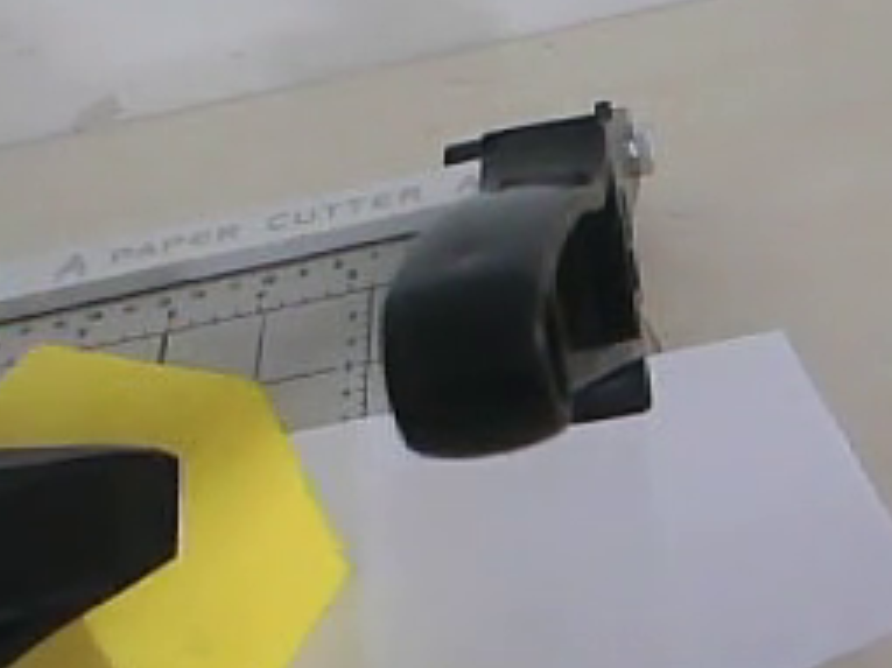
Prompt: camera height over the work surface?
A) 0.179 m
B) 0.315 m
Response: B)

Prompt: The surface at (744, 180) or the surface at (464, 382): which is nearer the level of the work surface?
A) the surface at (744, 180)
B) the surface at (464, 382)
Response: A)

